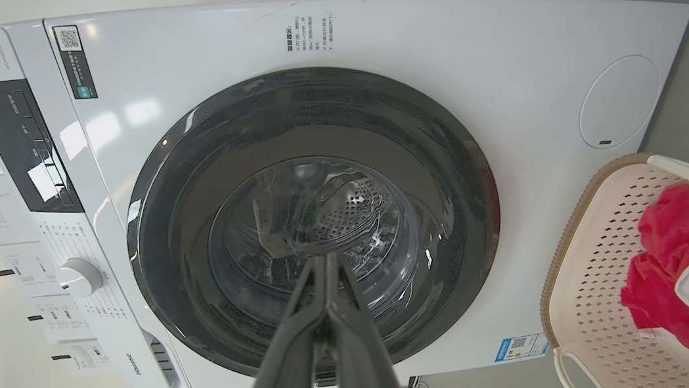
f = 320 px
> Point to the basket, then give the depth in inches.
(x=587, y=261), 18.1 inches
> Taking depth into account, what's the distance between the spot at (x=96, y=339) and the spot at (x=342, y=37)? Tell me briefly.
Around 24.8 inches.
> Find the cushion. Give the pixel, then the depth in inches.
This image doesn't seem to have a cushion in it.
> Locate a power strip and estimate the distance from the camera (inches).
I can't tell, because I don't see any power strip.
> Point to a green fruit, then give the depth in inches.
This photo doesn't show any green fruit.
